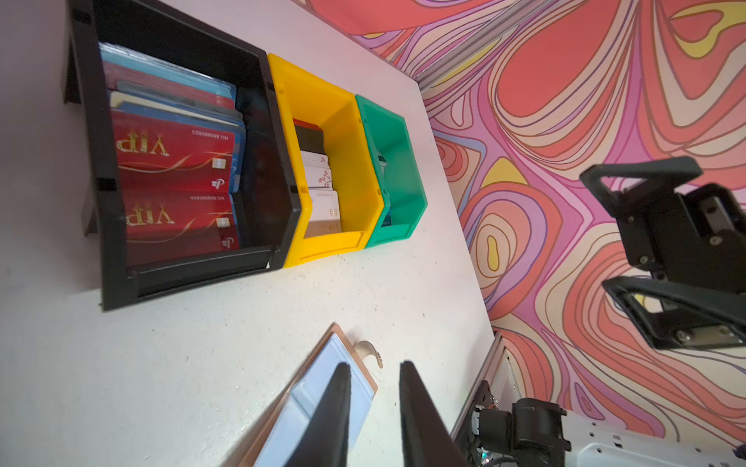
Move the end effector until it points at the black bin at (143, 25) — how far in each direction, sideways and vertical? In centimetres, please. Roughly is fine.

left: 16, then up: 13

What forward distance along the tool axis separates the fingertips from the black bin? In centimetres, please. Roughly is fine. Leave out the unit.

16

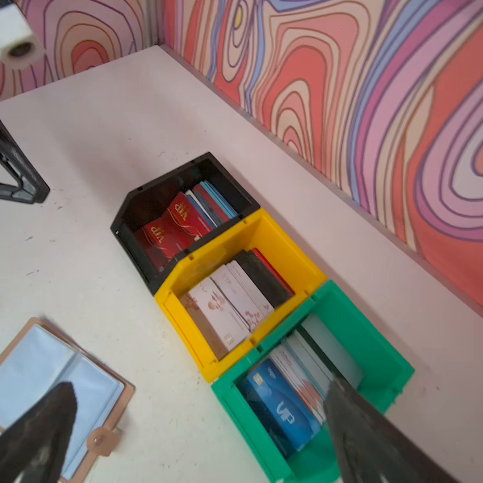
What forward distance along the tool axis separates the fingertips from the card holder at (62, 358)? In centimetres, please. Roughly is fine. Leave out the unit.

17

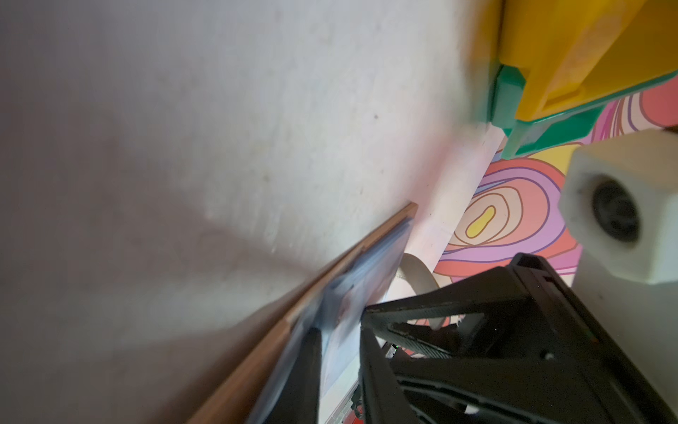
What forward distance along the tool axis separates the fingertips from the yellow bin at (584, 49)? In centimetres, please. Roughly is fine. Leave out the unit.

4

